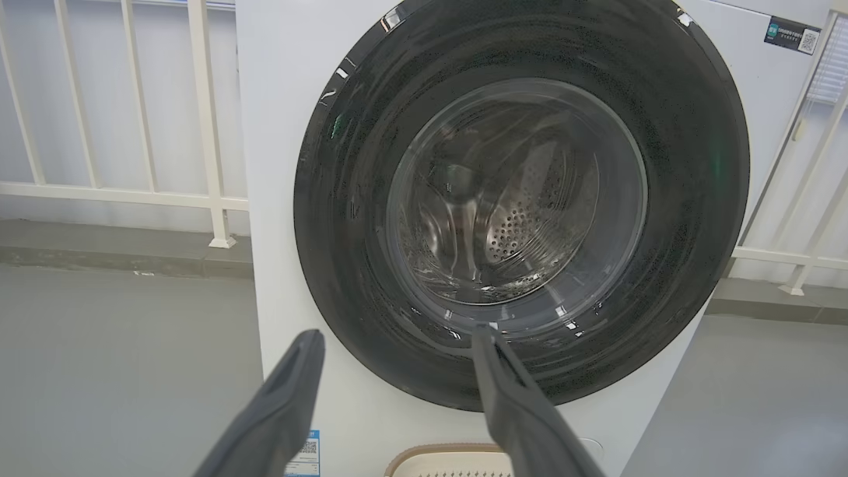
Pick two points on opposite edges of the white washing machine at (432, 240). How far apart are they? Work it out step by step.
Actual span ≈ 49.4 cm
Edge pixels: (252, 240), (734, 240)
Apparent span = 734 - 252 = 482 px
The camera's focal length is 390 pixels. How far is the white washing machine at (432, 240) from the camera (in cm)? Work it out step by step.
Depth = focal length * actual span / apparent span = 390 * 49.4 / 482 = 40.0 cm
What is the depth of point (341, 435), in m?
0.522
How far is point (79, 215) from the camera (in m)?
1.156
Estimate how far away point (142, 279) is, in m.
1.092
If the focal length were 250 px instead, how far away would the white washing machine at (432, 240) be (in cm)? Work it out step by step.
Depth = focal length * actual span / apparent span = 250 * 49.4 / 482 = 25.6 cm
